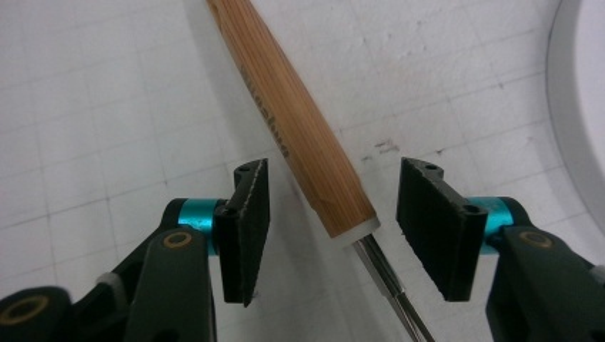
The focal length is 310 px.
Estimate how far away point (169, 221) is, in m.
0.075
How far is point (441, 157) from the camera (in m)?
0.123
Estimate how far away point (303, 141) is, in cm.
10.2
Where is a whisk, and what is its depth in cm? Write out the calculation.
Pixel: (300, 128)
Edges: (299, 182), (346, 156)
Apparent size = √((346 − 299)² + (182 − 156)²) = 54 px
Real size ≈ 1.8 cm
Distance from the camera = focal length × real size ÷ apparent size = 310 × 1.8 ÷ 54 = 10.3 cm
